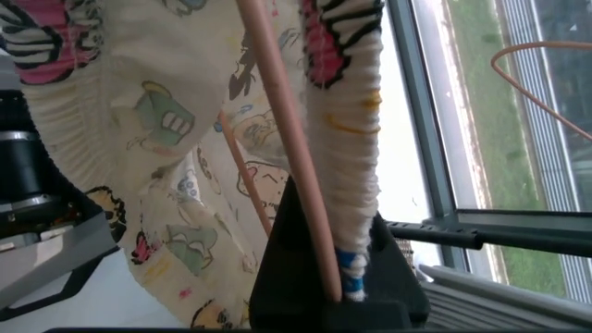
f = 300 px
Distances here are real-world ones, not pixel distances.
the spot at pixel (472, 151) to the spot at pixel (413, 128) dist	27 cm.
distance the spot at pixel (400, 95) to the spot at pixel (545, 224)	75 cm.
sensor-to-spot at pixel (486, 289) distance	108 cm.
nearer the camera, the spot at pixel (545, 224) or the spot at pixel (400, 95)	The spot at pixel (545, 224).
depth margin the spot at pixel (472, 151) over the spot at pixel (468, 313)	19 cm.
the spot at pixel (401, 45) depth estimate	142 cm.
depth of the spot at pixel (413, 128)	142 cm.
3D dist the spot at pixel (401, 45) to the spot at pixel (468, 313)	117 cm.
